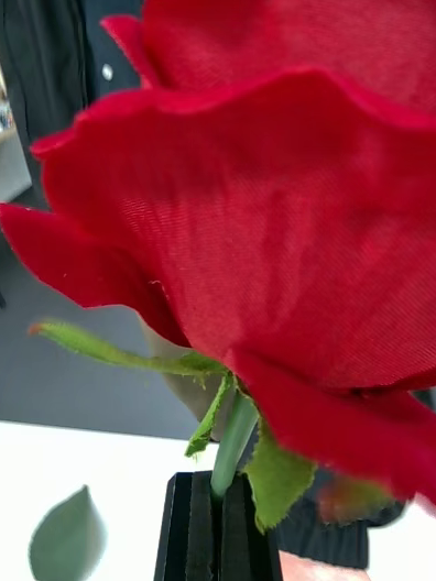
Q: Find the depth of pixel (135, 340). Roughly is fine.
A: Roughly 1.74 meters.
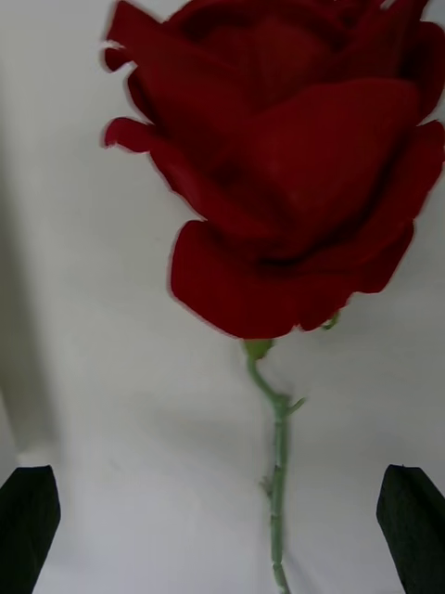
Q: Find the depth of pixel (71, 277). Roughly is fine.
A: Roughly 0.16 meters.
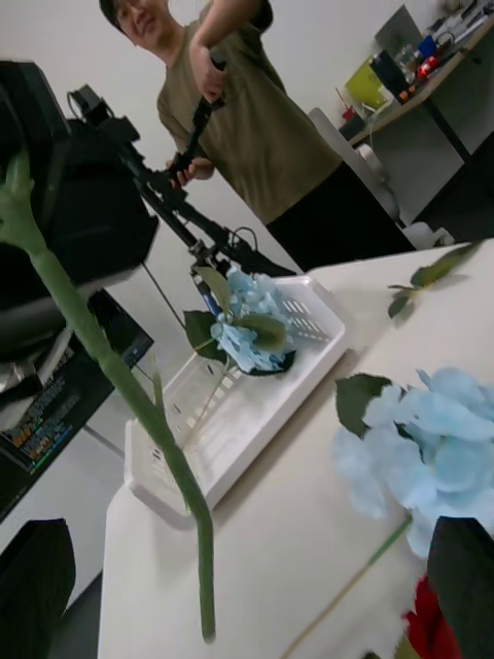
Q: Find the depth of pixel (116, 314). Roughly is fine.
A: Roughly 2.01 meters.
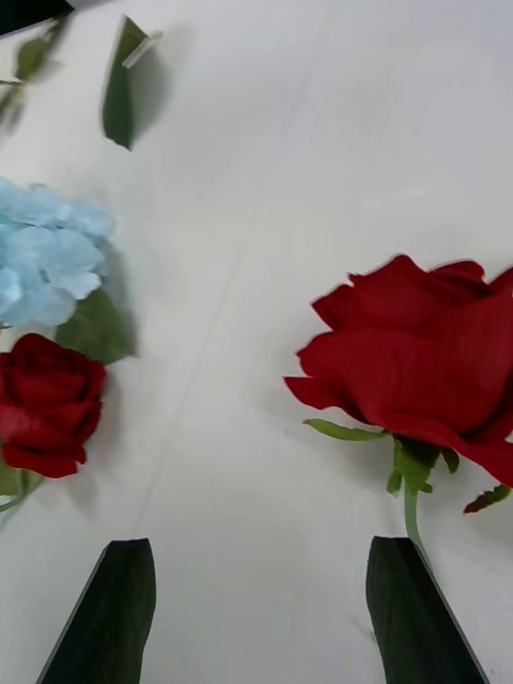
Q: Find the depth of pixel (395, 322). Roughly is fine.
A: Roughly 0.13 meters.
